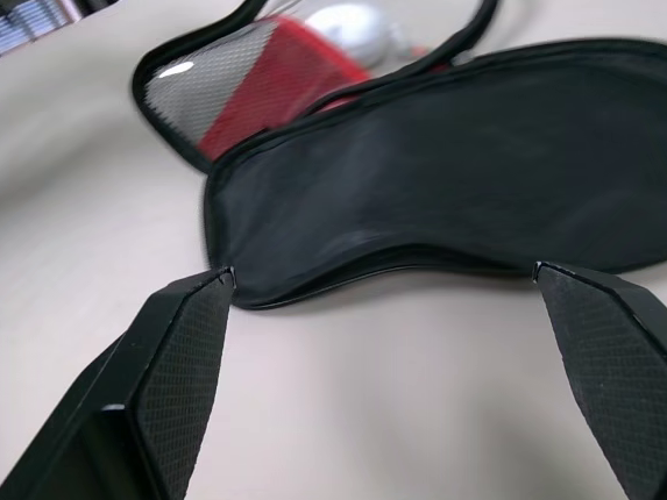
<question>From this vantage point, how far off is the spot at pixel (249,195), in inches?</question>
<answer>9.7 in</answer>
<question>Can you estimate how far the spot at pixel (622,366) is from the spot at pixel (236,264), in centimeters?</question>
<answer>17.5 cm</answer>
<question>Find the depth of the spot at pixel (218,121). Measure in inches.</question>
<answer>11.9 in</answer>
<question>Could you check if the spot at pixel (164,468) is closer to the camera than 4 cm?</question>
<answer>no</answer>
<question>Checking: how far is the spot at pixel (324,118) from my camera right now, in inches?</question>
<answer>10.5 in</answer>
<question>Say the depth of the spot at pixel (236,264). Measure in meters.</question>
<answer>0.221 m</answer>
